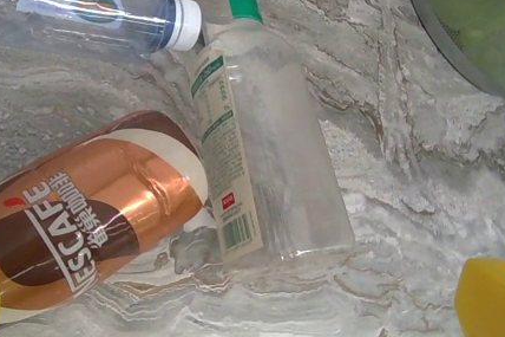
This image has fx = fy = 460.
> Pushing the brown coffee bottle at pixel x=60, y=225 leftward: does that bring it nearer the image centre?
No
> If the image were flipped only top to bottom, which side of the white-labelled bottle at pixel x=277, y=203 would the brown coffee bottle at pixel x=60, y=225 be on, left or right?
Left
